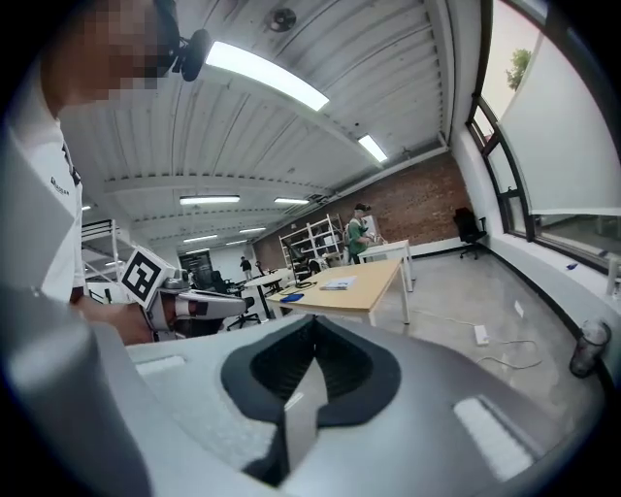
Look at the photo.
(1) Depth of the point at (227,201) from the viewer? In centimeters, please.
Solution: 270.9 cm.
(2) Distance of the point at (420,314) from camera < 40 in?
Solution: No.
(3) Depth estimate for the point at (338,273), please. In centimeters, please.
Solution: 163.1 cm.
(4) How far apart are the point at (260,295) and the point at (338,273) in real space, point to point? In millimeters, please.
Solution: 1814 mm.
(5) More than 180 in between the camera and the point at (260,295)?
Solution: No.
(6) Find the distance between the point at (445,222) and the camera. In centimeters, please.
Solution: 299.9 cm.
